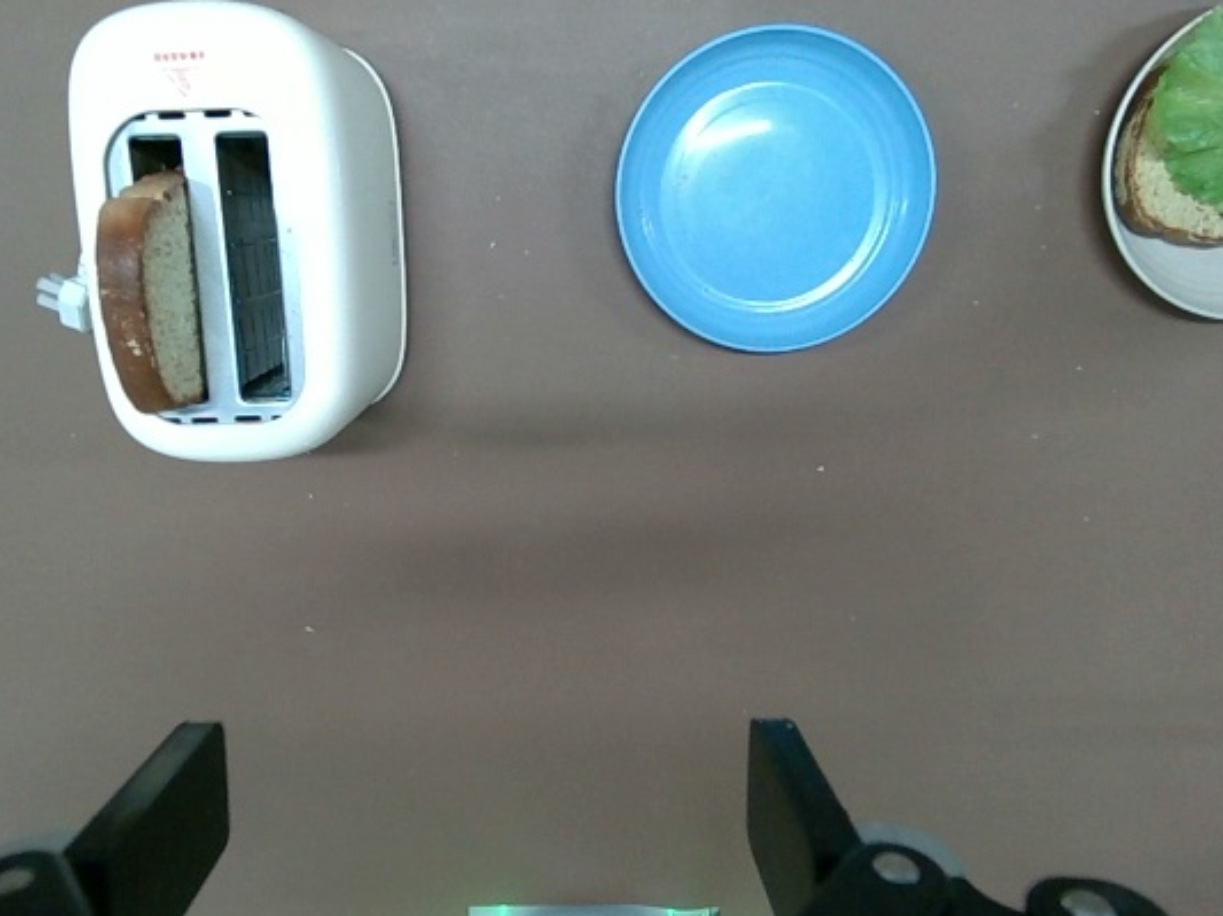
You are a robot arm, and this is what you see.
How wide is the toaster, so I know how far to open the claw? (in m) A rough figure will do. Return JSON.
Answer: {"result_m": 0.18}
how long is the slice seen at x=143, y=230 actually, not in the image
(in m) A rough figure will do. Return JSON.
Answer: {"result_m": 0.10}
The slice seen at x=143, y=230 is how far from the camera? (in m) A rough figure will do. Return JSON.
Answer: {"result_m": 0.38}
